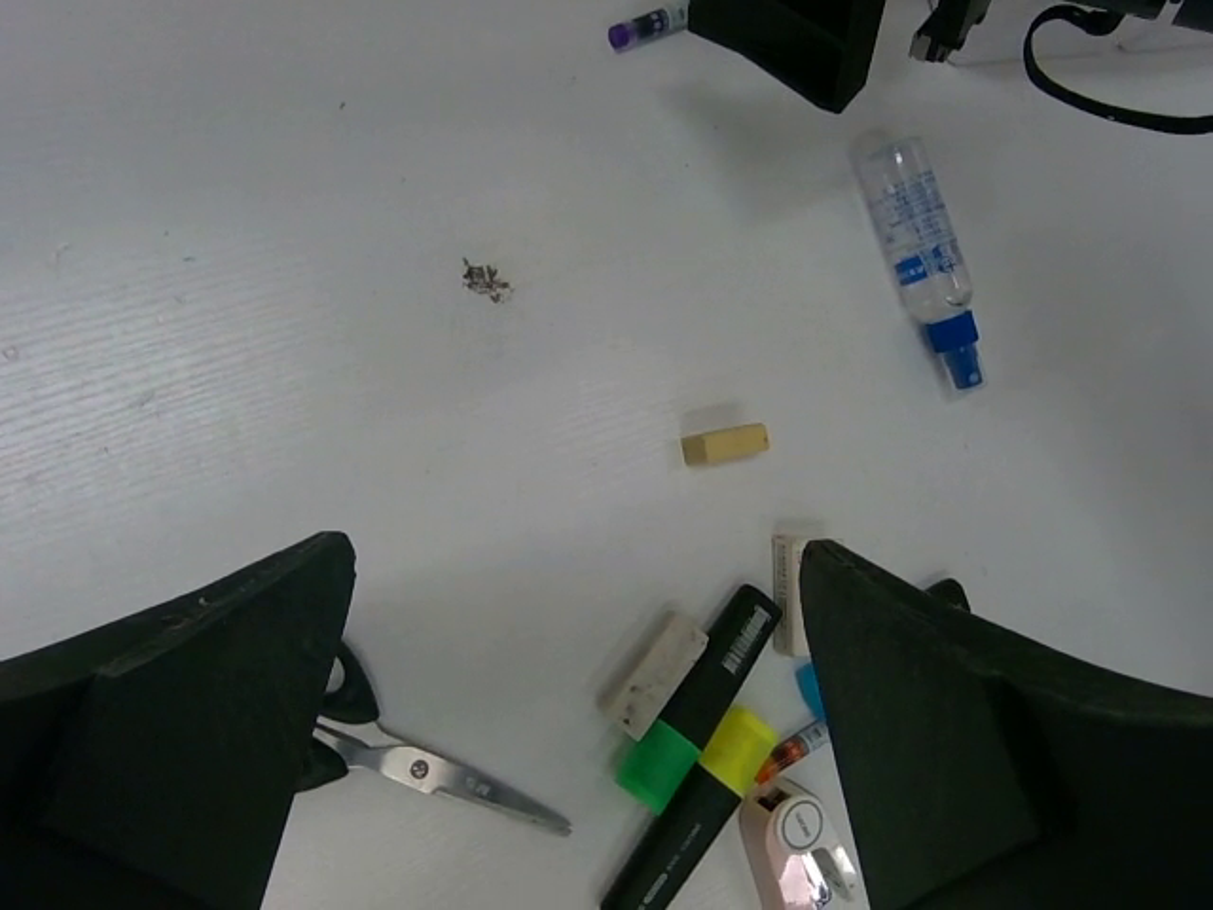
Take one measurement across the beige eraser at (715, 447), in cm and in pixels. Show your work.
Actual size ≈ 3.8 cm
Opposite edges: (683, 454), (768, 436)
Size in the image = √((768 - 683)² + (454 - 436)²) = 87 px
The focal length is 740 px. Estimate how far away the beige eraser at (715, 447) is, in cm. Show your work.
Distance = focal length × actual size / size in the image = 740 × 3.8 / 87 = 32.3 cm
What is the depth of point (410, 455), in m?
0.293
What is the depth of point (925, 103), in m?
0.400
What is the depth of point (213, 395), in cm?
26.8
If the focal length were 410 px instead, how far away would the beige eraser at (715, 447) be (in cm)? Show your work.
Distance = focal length × actual size / size in the image = 410 × 3.8 / 87 = 17.9 cm
